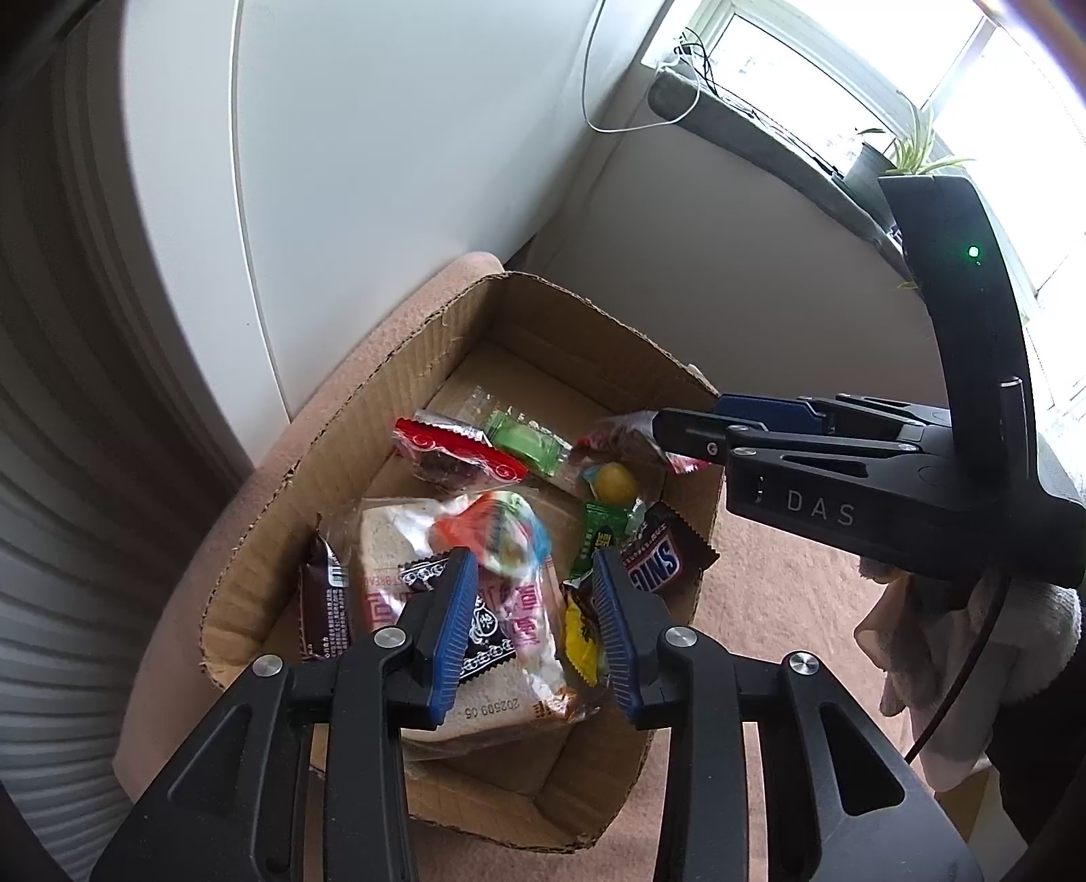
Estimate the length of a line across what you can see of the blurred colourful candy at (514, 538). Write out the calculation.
Real size ≈ 4.6 cm
Endpoints: (456, 513), (550, 554)
Size in the image = √((550 − 456)² + (554 − 513)²) = 103 px
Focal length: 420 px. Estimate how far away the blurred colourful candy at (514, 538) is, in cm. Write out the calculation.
Depth = focal length × real size / size in the image = 420 × 4.6 / 103 = 18.8 cm
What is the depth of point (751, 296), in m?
0.635
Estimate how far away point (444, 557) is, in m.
0.165
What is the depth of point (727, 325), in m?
0.702
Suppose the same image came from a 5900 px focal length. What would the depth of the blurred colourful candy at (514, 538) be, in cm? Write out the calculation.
Depth = focal length × real size / size in the image = 5900 × 4.6 / 103 = 263.5 cm
